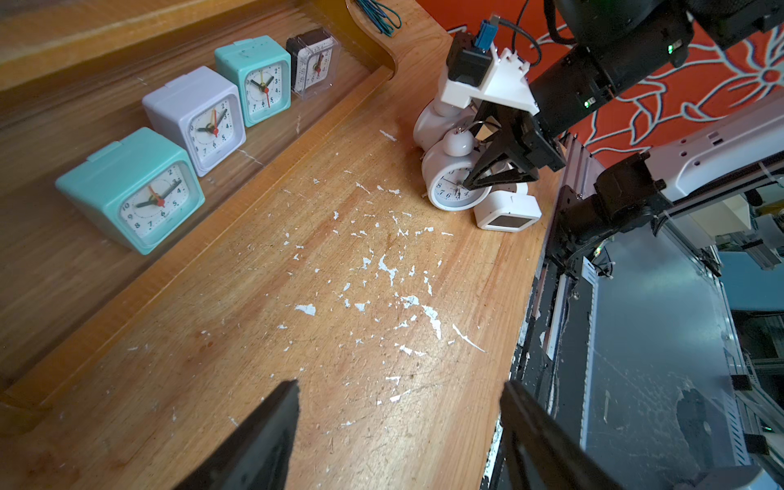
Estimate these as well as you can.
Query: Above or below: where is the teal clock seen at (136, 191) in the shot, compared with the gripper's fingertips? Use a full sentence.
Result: The teal clock seen at (136, 191) appears above the gripper's fingertips in the shot.
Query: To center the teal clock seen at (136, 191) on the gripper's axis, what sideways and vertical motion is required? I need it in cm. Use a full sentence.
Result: Aligning the claw with the teal clock seen at (136, 191) in the tool frame takes 16.0 centimetres to the left and 3.5 centimetres up.
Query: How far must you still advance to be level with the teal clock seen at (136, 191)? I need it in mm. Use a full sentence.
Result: The forward distance from the fingertips along the gripper's pointing direction to the teal clock seen at (136, 191) is 101 millimetres.
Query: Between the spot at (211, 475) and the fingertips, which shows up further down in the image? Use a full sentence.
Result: In the image, the spot at (211, 475) appears further down.
